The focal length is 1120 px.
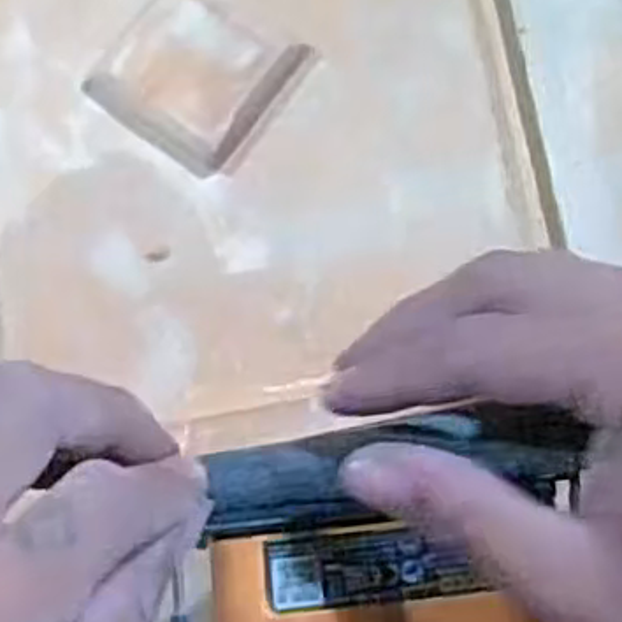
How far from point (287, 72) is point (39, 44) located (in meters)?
0.09

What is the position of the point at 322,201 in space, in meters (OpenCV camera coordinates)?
(0.004, -0.040, 0.404)

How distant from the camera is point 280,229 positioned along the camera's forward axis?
0.41 meters

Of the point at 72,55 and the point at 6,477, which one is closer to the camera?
the point at 6,477

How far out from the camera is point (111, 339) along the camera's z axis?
40.0cm

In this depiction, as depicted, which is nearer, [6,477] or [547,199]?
[6,477]

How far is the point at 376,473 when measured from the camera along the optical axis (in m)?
0.25

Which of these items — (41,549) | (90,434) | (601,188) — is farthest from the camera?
(601,188)

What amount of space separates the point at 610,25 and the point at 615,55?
0.01 metres

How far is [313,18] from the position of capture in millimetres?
416

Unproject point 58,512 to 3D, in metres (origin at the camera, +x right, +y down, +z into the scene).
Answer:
(-0.048, 0.038, 0.223)

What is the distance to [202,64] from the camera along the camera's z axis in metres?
0.40

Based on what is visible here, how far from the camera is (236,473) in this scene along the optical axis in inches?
10.75

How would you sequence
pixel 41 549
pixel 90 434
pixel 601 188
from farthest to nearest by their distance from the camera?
pixel 601 188, pixel 90 434, pixel 41 549

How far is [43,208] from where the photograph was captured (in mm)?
408

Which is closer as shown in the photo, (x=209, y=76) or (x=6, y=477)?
(x=6, y=477)

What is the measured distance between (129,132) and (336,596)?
202 mm

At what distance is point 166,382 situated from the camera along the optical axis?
398 millimetres

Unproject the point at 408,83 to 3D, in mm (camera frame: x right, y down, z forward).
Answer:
(36, -85, 412)

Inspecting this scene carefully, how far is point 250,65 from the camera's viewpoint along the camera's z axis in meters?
0.41

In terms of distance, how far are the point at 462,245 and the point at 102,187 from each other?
0.13 m

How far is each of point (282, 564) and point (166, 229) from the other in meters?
0.16
